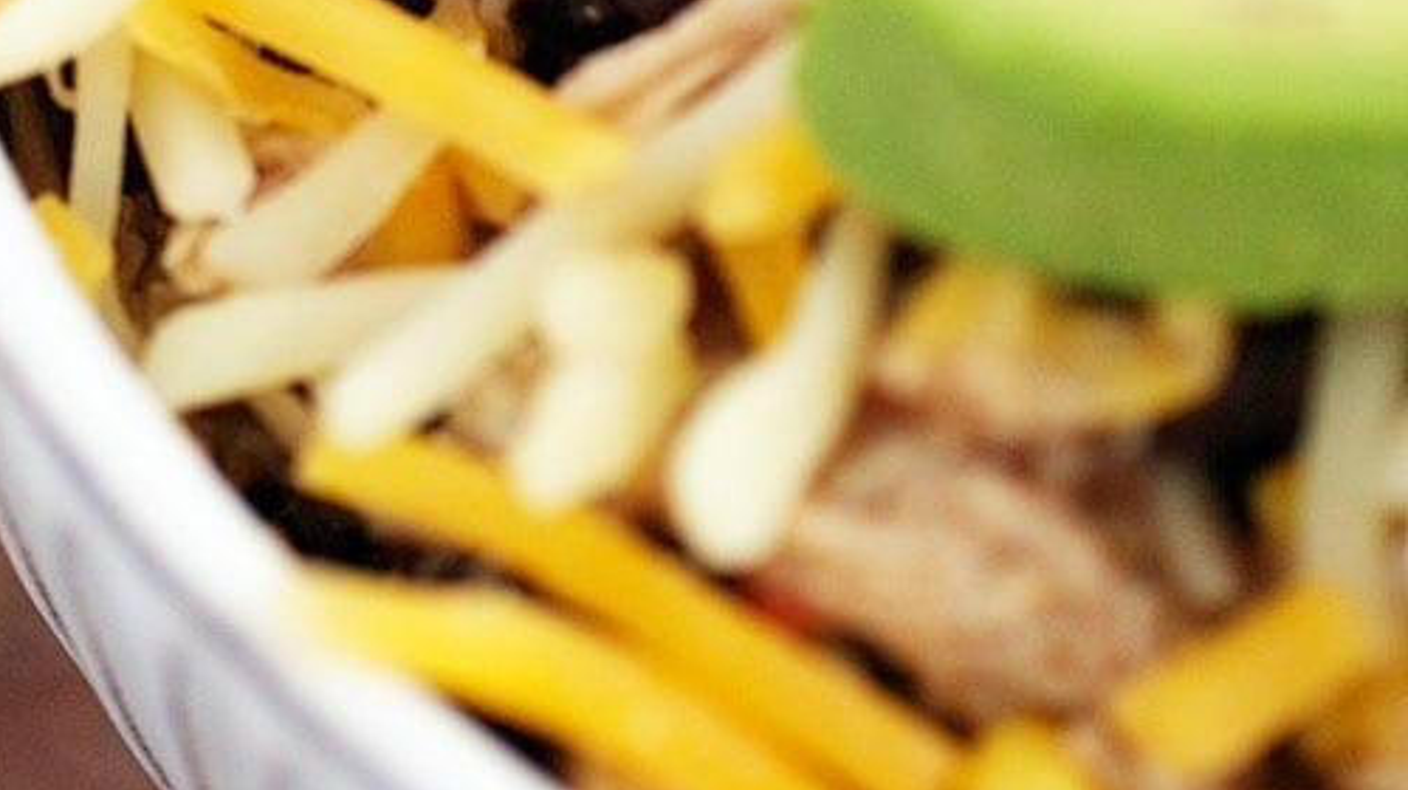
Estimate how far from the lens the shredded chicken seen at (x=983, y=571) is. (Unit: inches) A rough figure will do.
6
